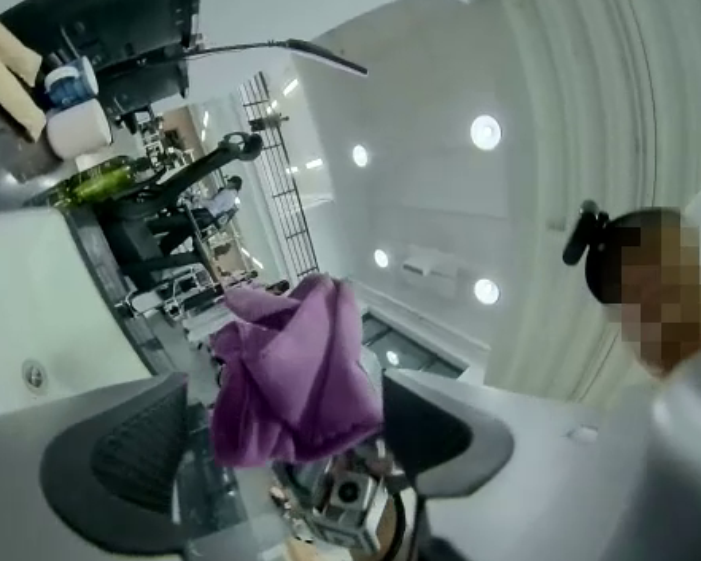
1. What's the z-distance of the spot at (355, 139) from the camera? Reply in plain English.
It's 5.24 m away.
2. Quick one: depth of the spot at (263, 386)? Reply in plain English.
I'd estimate 0.10 m.
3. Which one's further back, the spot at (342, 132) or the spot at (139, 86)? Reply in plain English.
That would be the spot at (342, 132).
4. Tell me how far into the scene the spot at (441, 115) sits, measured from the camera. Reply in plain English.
I'd say 3.81 m.
